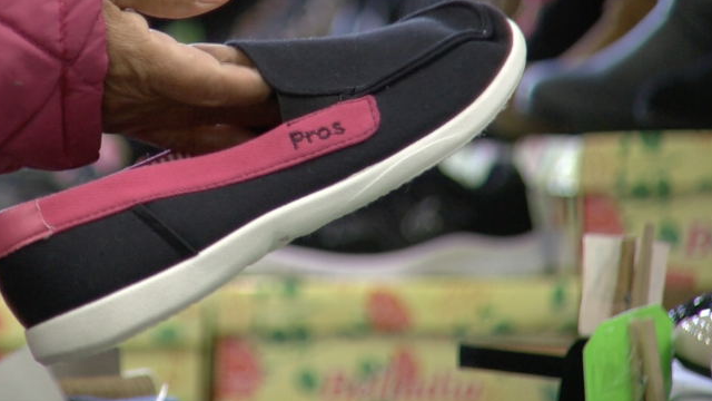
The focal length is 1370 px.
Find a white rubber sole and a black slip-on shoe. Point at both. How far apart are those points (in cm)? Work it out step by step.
White rubber sole: at (261, 235), depth: about 60.8 cm
Black slip-on shoe: at (253, 183), depth: about 61.1 cm
Gap in the image plane: about 2.3 cm
Depth gap = 61.1 - 60.8 = 0.3 cm
Total distance = sqrt(gap in the image plane^2 + depth gap^2) = sqrt(2.3^2 + 0.3^2) = 2.3 cm
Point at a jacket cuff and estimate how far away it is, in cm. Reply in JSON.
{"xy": [82, 41], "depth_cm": 55.6}
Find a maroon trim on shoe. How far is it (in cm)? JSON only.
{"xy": [179, 176], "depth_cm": 61.1}
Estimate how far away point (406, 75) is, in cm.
63.7
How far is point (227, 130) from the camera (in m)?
0.657
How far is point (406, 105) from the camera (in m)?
0.630
